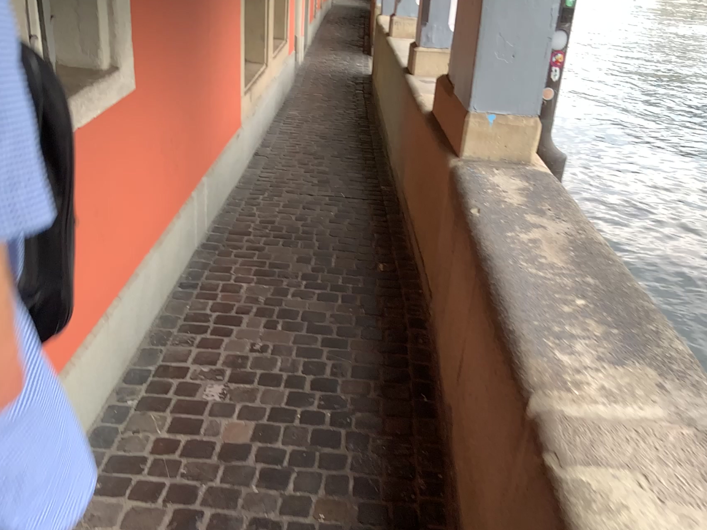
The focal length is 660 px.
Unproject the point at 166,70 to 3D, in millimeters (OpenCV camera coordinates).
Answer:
(-745, -773, 2621)

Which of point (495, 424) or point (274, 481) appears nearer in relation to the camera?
point (495, 424)

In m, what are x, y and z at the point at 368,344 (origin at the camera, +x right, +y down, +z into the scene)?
(0.06, 0.31, 2.62)

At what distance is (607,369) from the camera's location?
136 cm

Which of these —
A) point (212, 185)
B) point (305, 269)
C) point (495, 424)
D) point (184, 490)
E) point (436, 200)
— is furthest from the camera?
point (212, 185)

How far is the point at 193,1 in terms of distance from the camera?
2.92 m

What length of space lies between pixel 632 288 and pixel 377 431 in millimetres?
909

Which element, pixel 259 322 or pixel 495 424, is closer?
pixel 495 424

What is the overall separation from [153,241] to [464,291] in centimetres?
129

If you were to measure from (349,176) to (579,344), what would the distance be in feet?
10.8

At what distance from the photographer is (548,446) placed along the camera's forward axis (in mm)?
1149

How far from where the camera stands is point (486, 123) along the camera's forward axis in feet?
8.78

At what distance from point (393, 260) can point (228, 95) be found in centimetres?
145

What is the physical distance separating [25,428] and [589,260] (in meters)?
1.60

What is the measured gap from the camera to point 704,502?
1.03m

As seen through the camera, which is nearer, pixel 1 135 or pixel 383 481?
pixel 1 135

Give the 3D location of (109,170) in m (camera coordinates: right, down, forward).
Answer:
(-0.76, -0.30, 2.06)

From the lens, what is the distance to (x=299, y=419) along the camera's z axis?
2161mm

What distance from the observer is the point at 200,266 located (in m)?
3.12

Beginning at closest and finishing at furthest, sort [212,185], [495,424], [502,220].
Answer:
[495,424], [502,220], [212,185]

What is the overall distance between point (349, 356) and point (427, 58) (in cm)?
252

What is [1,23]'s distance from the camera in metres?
0.40

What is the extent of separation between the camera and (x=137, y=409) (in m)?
2.13
